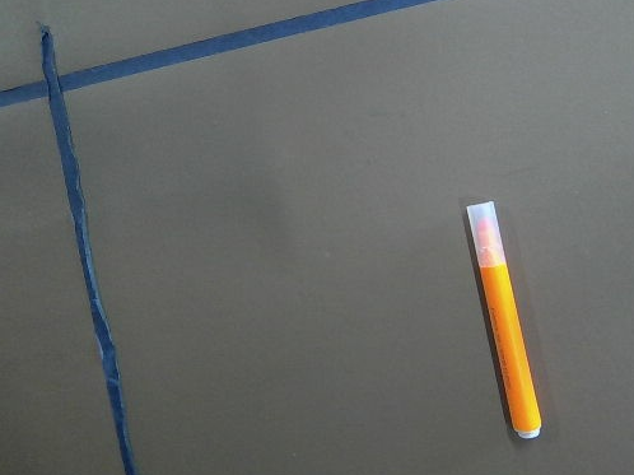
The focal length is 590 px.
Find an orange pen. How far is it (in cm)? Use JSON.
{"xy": [504, 335], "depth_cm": 33.3}
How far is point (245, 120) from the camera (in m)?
0.352
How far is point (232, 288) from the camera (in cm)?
34.8
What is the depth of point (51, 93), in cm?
35.7
